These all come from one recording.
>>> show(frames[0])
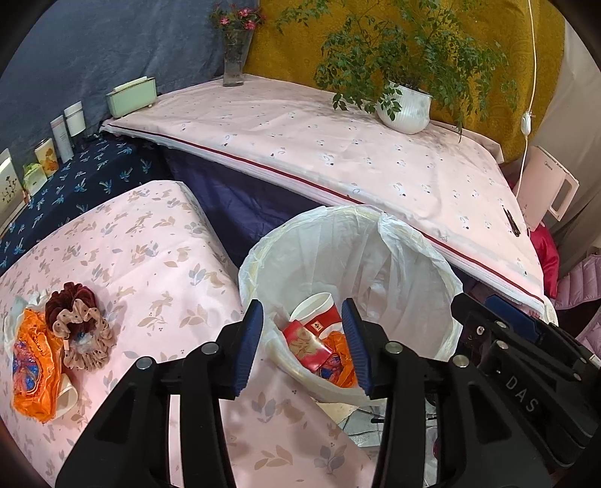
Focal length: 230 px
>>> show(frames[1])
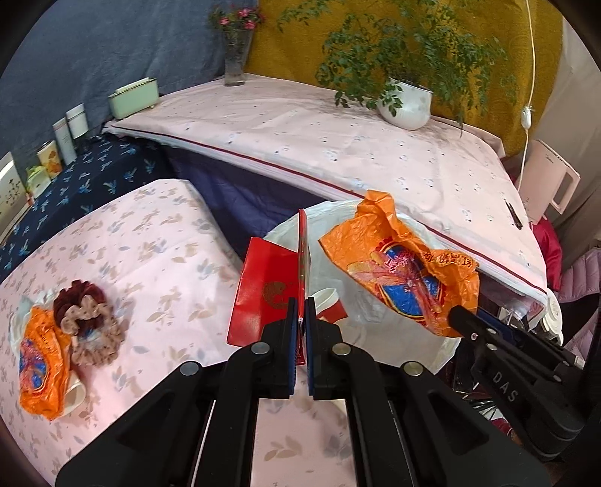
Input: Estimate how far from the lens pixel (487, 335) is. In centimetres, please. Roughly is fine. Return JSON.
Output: {"result_cm": 10}
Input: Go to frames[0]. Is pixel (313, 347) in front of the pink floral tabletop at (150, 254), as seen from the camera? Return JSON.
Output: {"result": false}
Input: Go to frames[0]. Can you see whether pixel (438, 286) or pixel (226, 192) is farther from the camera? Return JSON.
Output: {"result": "pixel (226, 192)"}
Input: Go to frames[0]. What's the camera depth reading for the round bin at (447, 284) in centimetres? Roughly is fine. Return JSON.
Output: {"result_cm": 25}
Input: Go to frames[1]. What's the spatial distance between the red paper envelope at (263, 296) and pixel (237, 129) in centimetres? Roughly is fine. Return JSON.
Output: {"result_cm": 38}
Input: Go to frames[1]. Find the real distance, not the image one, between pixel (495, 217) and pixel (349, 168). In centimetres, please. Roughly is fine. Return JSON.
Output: {"result_cm": 31}
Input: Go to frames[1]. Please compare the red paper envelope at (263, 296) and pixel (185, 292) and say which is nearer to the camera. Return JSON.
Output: {"result": "red paper envelope at (263, 296)"}
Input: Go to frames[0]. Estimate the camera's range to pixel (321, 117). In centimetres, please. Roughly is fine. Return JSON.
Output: {"result_cm": 55}
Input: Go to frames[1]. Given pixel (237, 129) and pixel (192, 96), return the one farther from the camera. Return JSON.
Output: {"result": "pixel (192, 96)"}
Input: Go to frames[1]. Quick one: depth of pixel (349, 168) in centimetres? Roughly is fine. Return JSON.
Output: {"result_cm": 35}
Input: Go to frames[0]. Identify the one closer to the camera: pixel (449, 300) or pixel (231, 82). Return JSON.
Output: {"result": "pixel (449, 300)"}
